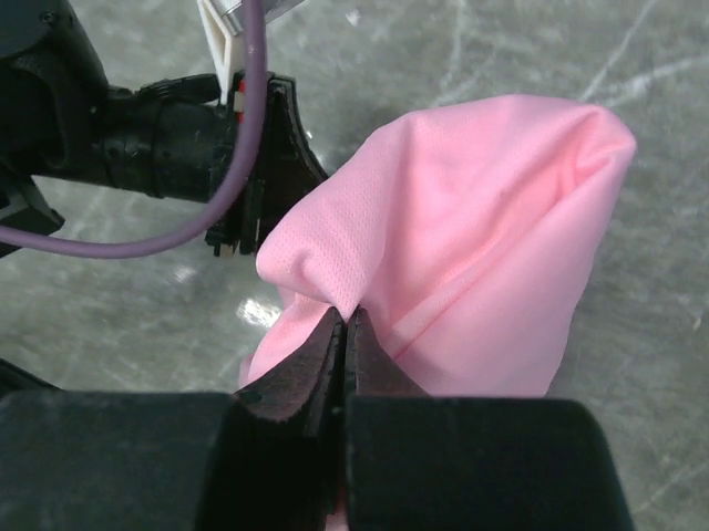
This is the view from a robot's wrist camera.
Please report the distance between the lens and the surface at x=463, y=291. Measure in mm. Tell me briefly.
Depth: 149 millimeters.
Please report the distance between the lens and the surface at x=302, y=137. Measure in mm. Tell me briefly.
Depth: 244 millimeters.
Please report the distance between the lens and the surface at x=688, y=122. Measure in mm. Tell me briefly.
Depth: 326 millimeters.
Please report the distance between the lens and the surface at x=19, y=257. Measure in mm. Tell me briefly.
Depth: 422 millimeters.
